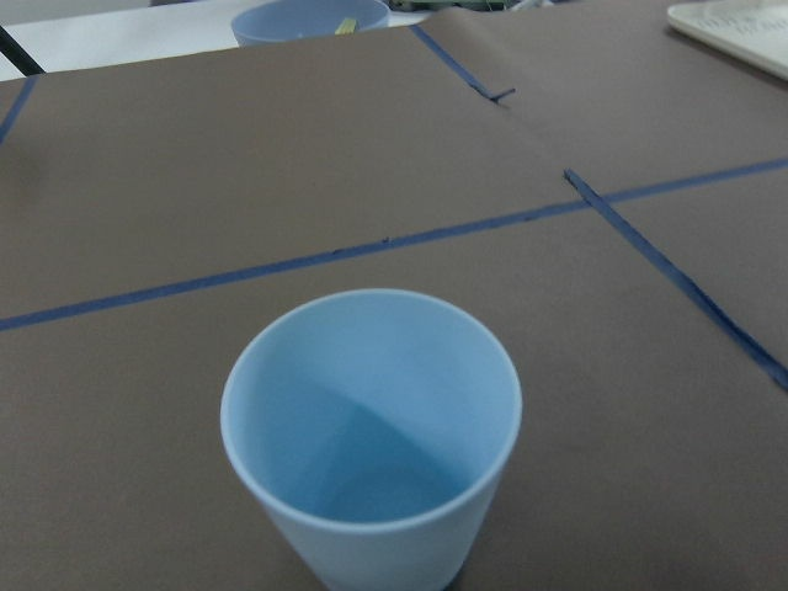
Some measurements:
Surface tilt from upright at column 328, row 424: 17 deg
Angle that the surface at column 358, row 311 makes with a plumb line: 13 deg
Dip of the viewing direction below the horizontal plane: 42 deg
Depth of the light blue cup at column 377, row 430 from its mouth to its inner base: 7.5 centimetres
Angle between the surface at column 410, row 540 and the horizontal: 87 deg
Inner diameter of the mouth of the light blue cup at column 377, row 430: 7.5 centimetres
